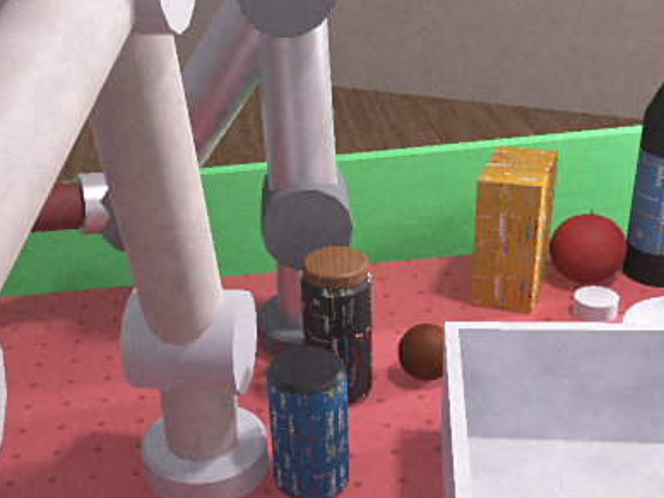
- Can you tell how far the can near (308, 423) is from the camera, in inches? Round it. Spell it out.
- thirty-one inches
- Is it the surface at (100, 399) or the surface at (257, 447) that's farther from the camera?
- the surface at (100, 399)
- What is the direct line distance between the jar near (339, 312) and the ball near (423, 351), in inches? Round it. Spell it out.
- four inches
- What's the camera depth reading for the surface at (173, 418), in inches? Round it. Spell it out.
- thirty-two inches
